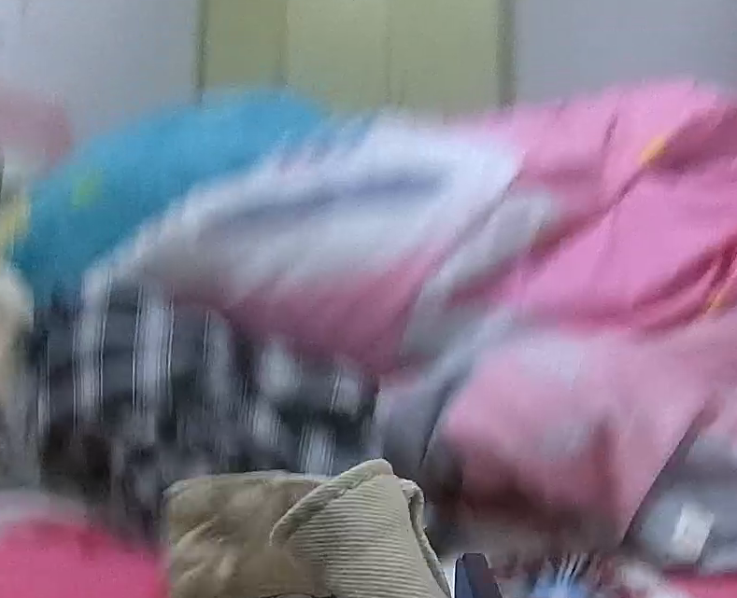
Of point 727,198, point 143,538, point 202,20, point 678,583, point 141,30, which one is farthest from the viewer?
point 202,20

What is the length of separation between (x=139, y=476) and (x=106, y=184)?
0.479 metres

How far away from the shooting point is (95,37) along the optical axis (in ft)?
6.024

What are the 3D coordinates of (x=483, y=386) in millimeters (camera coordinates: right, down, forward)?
(87, 66, 522)

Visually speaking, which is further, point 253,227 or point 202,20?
point 202,20

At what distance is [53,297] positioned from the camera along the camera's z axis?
665 millimetres

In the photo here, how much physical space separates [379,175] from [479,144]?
131mm

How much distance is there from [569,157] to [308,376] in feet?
1.287

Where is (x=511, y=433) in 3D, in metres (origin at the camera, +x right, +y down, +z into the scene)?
(0.104, 0.097, 0.495)

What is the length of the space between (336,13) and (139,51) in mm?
638

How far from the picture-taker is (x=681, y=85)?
0.901 meters

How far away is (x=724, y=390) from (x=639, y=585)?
0.198m

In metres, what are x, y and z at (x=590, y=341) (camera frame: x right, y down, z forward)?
(0.182, 0.033, 0.553)

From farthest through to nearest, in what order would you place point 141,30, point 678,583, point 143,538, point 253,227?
point 141,30, point 253,227, point 143,538, point 678,583

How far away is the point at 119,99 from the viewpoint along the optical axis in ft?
6.442

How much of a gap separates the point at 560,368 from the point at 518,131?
0.384 metres

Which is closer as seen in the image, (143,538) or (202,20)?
(143,538)

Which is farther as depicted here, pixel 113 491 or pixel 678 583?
pixel 113 491

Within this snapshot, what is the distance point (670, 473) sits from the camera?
502 millimetres

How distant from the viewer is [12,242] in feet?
2.887

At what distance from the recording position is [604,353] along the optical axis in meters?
0.538

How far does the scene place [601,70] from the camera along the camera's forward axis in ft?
7.568

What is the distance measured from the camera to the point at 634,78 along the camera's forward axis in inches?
89.45
